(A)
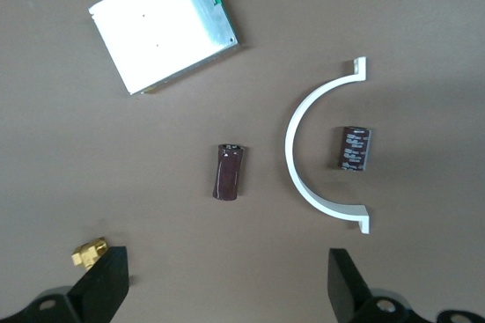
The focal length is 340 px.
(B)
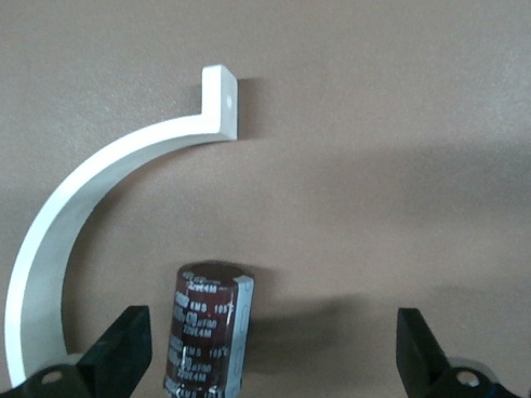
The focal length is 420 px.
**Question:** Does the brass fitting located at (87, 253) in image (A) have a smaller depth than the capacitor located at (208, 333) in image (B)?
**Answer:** No

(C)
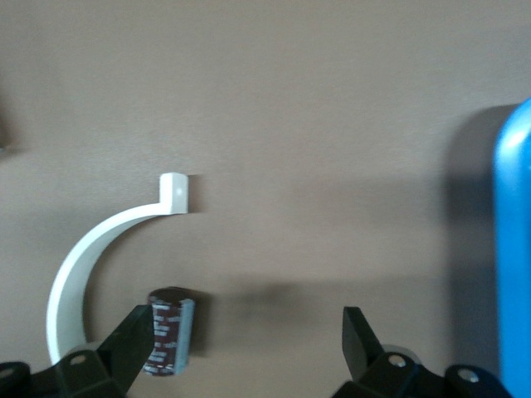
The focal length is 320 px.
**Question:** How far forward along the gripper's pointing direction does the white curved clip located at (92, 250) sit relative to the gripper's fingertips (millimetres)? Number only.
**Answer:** 43

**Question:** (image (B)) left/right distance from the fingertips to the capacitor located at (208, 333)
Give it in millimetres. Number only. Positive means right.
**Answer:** -22

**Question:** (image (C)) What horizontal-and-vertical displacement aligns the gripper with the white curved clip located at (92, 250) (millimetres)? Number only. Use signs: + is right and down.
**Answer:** (-103, -28)

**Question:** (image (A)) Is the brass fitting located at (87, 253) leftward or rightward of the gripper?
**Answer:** left

